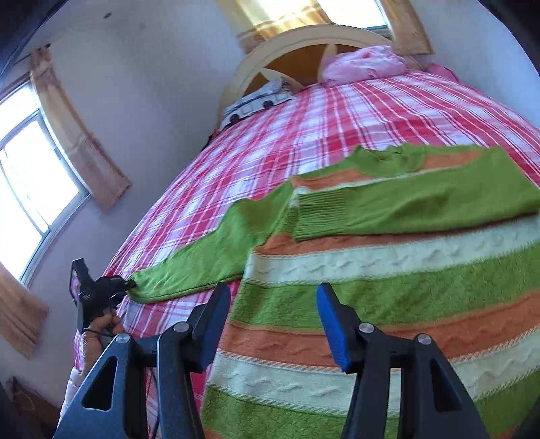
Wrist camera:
Input: How far apart are the point at (274,232) and the point at (170,210) in real space, point to point?
A. 0.260 m
B. 0.426 m
Output: B.
Input: the depth at the point at (170,210)?
A. 1.045 m
B. 0.557 m
Output: B.
Input: I'd like the distance from the camera to the point at (307,150).
A. 0.601 m
B. 0.920 m
C. 0.393 m
Output: C.
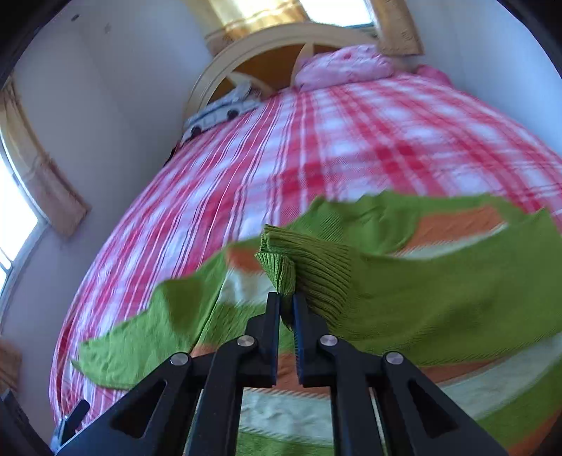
Input: How far apart are the point at (272,336) and the point at (194,339) in real space, point to point?
A. 0.706 m
B. 0.328 m
C. 0.071 m
D. 0.152 m
Output: D.
Input: the depth at the point at (325,85)?
A. 1.277 m
B. 0.713 m
C. 2.287 m
Output: B.
Input: I'd like the distance from the camera to the point at (194,339).
A. 0.193 m
B. 0.410 m
C. 0.091 m
D. 0.867 m
Output: A.
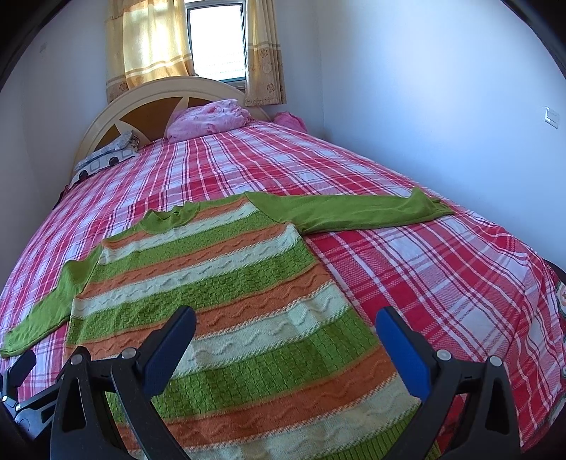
Input: How far apart are the point at (383,275) and the point at (196,109) in real space, point to point?
A. 0.740 m
B. 1.345 m
Output: B.
Input: the depth at the point at (383,275)?
A. 0.479 m
B. 0.968 m
C. 0.237 m
Output: C.
Input: I'd like the distance from the camera to the point at (348,339).
A. 0.107 m
B. 0.309 m
C. 0.182 m
Output: C.
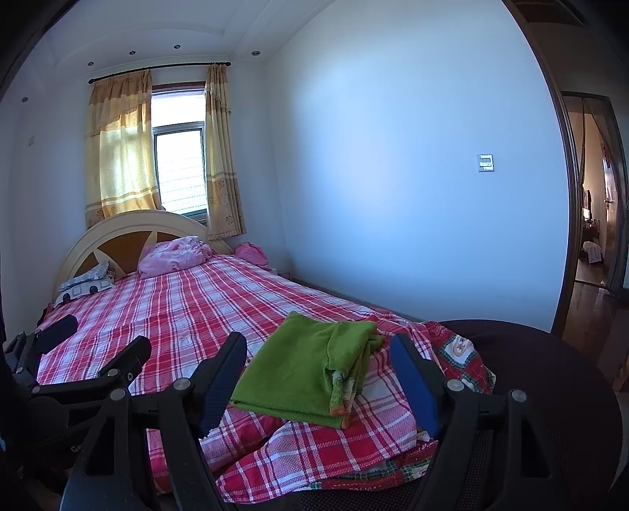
Input: How far apart are the point at (416,399) and the point at (309,445) in real space, point to point?
A. 0.228 m
B. 0.106 m
Output: A.
Input: the depth at the point at (309,445)?
A. 0.429 m
B. 0.248 m
C. 0.083 m
D. 0.144 m
Output: B.
Input: I'd like the distance from the camera to the point at (376,425).
A. 0.147 m
B. 0.080 m
C. 0.270 m
Output: C.
